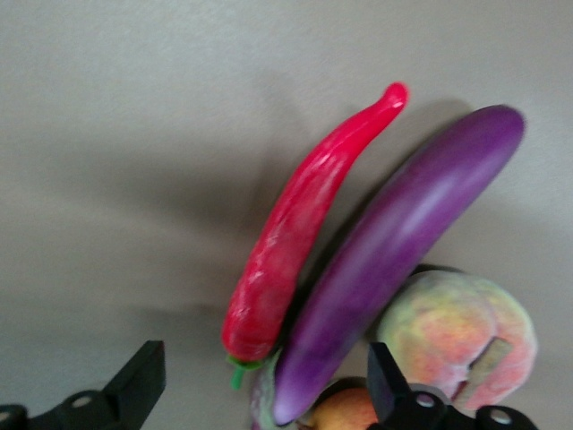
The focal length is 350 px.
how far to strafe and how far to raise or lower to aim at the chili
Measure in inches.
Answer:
The end effector points straight at the chili after shifting 0.7 inches right and 2.3 inches up.
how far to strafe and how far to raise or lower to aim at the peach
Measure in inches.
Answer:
The end effector points straight at the peach after shifting 3.5 inches right and 0.3 inches up.
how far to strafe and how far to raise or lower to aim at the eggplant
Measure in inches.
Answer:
The end effector points straight at the eggplant after shifting 2.5 inches right and 2.0 inches up.
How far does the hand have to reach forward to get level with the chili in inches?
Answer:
Along the gripper's pointing direction, the chili lies ahead of the fingertips by 0.5 inches.
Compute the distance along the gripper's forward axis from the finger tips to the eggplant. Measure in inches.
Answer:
The forward offset of the eggplant from the gripper's fingertips along the approach axis is 0.2 inches.
